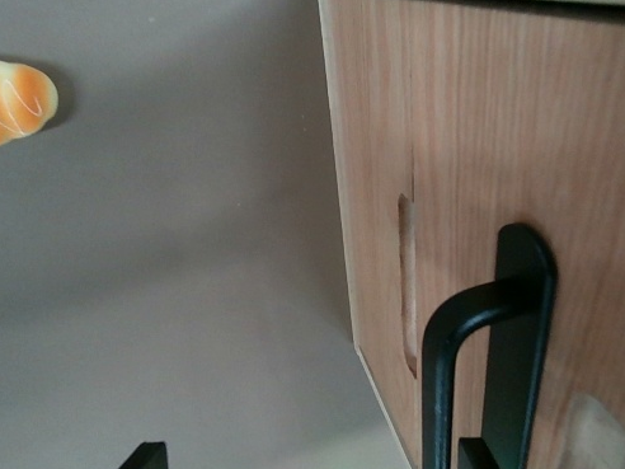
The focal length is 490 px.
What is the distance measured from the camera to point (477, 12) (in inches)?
6.15

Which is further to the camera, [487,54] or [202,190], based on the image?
[202,190]

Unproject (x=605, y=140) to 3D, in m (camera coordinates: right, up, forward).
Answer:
(0.068, 0.022, 0.110)

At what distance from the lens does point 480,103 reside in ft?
0.539

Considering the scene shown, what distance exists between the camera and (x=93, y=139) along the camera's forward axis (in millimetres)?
360

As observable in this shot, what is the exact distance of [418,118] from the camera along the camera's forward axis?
222mm

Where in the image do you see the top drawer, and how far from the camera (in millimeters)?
(597, 170), 114 millimeters

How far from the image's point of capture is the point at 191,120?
0.368 meters

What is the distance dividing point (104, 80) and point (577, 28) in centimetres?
31.1

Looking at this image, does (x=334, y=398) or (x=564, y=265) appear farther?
(x=334, y=398)

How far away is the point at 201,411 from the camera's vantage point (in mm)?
489

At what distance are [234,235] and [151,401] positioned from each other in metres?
0.190

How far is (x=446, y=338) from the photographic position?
5.95 inches

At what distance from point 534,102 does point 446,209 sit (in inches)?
3.09

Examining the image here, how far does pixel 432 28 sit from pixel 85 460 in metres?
0.503

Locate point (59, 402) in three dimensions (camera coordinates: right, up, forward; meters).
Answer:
(-0.228, -0.152, 0.450)

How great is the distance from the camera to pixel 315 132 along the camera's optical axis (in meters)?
0.391

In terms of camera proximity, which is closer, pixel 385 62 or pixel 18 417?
pixel 385 62
